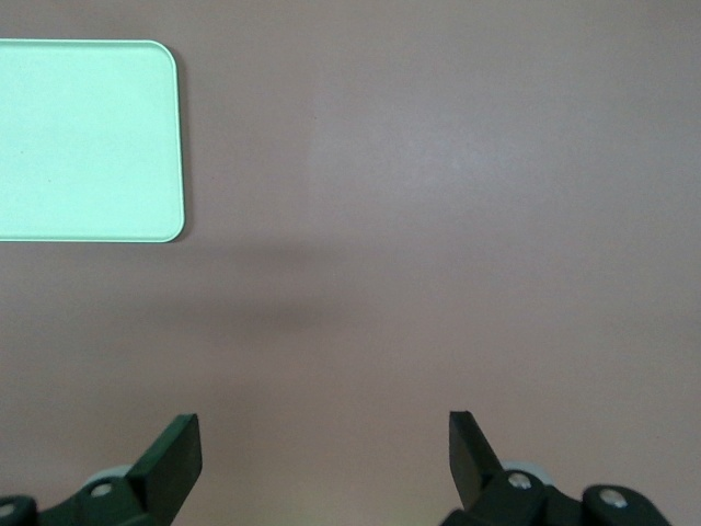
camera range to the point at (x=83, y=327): 61.8 centimeters
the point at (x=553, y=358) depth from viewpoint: 60.9 centimeters
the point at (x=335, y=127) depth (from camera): 56.6 centimeters
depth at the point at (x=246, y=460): 64.5 centimeters
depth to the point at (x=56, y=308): 61.4 centimeters
